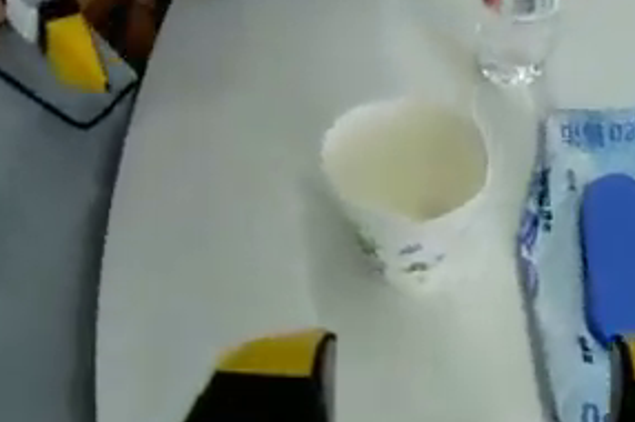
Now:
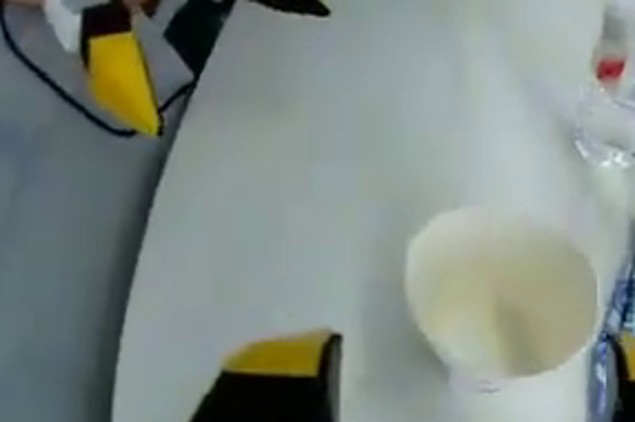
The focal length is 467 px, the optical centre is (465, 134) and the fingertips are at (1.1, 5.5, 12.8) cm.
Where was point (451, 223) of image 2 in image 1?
[359, 112]
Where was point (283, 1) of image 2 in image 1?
out of view
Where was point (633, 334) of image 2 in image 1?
[553, 219]
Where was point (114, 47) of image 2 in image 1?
[67, 27]
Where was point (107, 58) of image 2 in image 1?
[62, 36]
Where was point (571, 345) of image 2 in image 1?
[471, 189]
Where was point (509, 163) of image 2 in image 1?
[423, 92]
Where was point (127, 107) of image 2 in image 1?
[81, 72]
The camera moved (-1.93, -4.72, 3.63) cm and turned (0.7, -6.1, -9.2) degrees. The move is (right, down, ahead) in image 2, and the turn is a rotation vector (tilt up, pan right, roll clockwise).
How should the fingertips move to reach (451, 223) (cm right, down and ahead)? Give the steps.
Same point in image 1: (359, 112)
Lens distortion: small
Corrected for the turn = (359, 112) rotated by (-0.7, 6.1, 9.2) degrees = (414, 106)
Shift in y = 106 - 223 = -117 px
Pixels from centre = 106 - 134 = -28 px
Depth = (focal length * move down - pixels from centre * move ahead) / shift = (467 * (-4.72) - (-28) * 3.63) / (-117) = (-2204.24 - (-101.64)) / (-117) = -2102.6 / (-117) = 18.0 cm
Right of the camera = (x - centre x) * depth / focal length = (451 - 465) * 18.0 / 467 = -0.5 cm
Down from the camera = (y - centre y) * depth / focal length = (223 - 134) * 18.0 / 467 = 3.4 cm
Offset = (right, down, depth) - fingertips = (-0.5, 3.4, 18.0) - (1.1, 5.5, 12.8) = (-1.6, -2.1, 5.2) cm
Would the fingertips close on that exact spot? no
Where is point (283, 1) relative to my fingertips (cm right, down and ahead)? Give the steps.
Same point in image 1: out of view, so can't triangulate
Depth by eye: about 25.5 cm
Right of the camera: about -10.9 cm
Down from the camera: about -8.0 cm
Offset = (right, down, depth) - fingertips = (-10.9, -8.0, 25.5) - (1.1, 5.5, 12.8) = (-12.0, -13.5, 12.7) cm
Would the fingertips close on that exact spot? no
